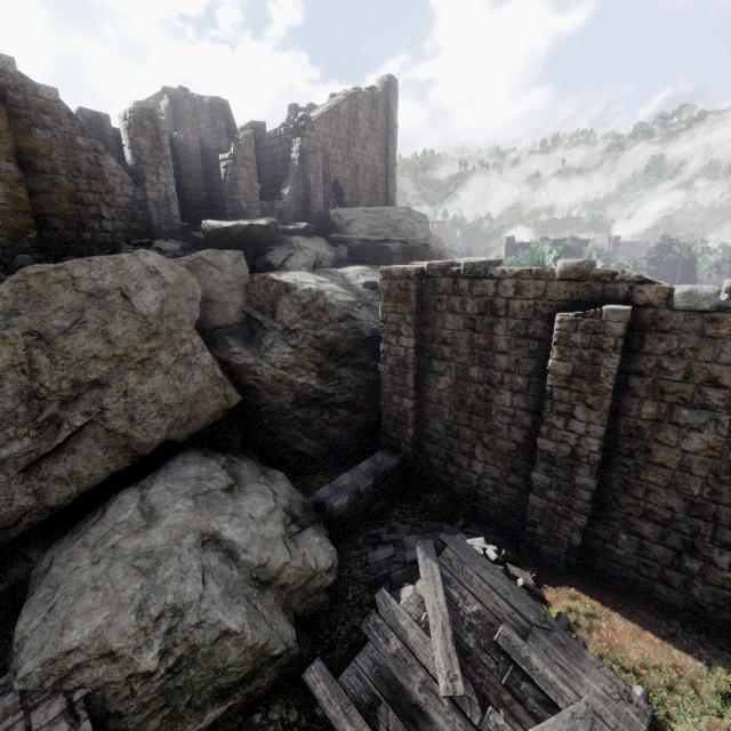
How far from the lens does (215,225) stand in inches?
571

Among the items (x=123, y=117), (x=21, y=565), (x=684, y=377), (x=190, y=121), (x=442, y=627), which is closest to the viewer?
(x=442, y=627)

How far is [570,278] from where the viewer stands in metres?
8.03

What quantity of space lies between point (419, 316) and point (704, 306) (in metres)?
6.18

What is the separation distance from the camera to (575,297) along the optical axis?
8125 millimetres

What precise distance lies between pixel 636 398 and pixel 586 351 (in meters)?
1.45

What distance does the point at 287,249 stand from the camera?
17859mm

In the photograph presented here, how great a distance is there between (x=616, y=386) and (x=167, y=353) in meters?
12.1

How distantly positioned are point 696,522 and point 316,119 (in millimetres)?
25929

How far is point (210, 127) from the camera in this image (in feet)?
88.6

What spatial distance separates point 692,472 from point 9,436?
15.4 meters

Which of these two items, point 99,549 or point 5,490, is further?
point 5,490

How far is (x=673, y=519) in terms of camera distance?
7918 mm

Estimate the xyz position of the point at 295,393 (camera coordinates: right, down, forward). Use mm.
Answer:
(-2458, 979, 12789)

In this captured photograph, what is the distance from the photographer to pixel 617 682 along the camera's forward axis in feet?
20.9

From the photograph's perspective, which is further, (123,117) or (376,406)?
(123,117)

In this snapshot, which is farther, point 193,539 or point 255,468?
point 255,468

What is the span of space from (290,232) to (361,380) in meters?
10.3

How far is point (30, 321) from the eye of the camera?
964 centimetres

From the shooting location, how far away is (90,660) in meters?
5.69

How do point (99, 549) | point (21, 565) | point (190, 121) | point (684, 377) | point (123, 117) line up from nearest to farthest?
point (684, 377), point (99, 549), point (21, 565), point (123, 117), point (190, 121)

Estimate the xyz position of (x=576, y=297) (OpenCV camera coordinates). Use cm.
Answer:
(468, -151, 811)

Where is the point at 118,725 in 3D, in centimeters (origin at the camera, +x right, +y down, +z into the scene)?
(-372, 542, 550)
